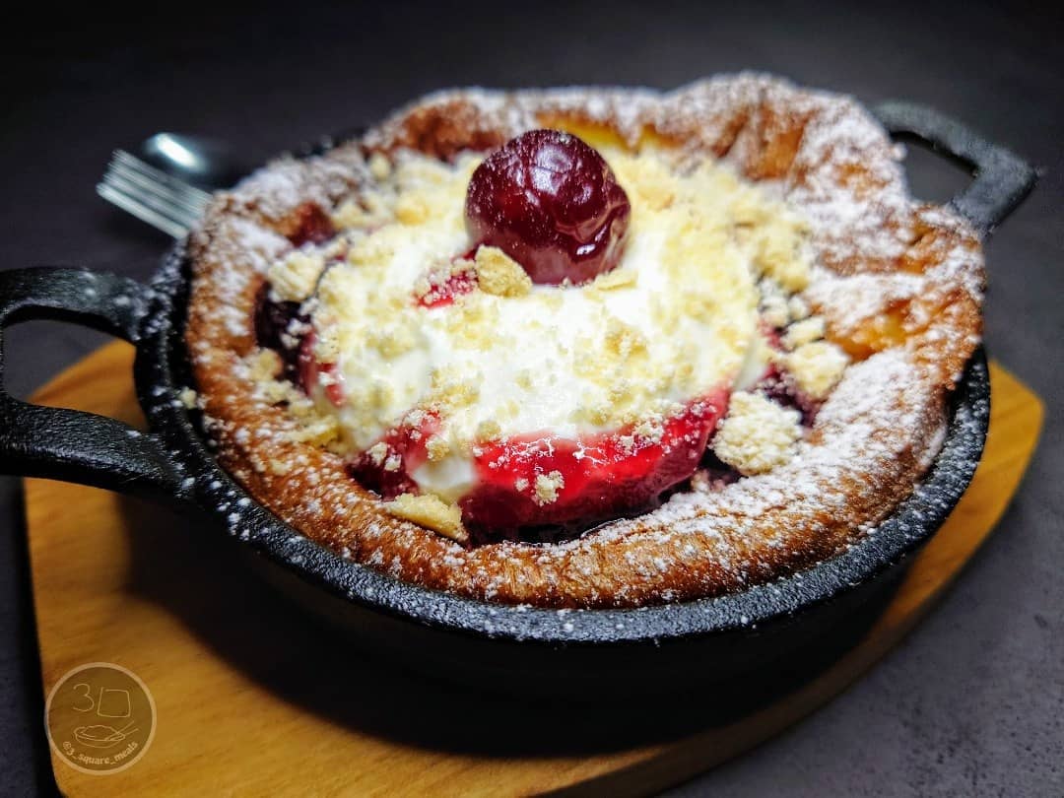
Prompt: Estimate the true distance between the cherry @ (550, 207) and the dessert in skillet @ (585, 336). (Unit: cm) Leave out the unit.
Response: 2.3

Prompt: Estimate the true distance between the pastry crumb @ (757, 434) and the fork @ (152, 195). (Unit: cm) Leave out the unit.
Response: 17.4

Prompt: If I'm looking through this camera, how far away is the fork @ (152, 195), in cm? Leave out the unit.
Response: 33.2

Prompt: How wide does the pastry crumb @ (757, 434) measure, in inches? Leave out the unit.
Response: 0.5

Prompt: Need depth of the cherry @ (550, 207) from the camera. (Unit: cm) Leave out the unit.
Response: 22.9

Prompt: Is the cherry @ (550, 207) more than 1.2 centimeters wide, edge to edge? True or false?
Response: true

